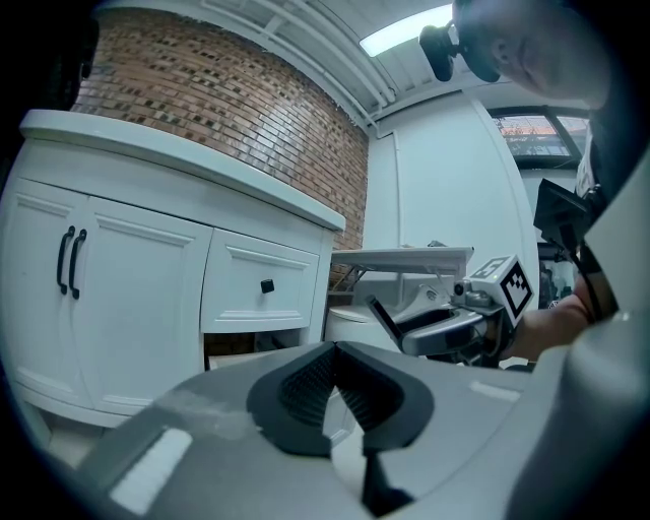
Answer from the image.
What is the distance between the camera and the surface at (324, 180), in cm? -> approx. 103.3 centimeters
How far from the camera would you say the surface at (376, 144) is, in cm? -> approx. 137.1 centimeters
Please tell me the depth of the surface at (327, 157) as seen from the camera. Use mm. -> approx. 1043 millimeters
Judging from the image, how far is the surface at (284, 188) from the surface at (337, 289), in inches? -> approx. 33.2 inches
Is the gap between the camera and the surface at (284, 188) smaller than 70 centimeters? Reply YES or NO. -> YES
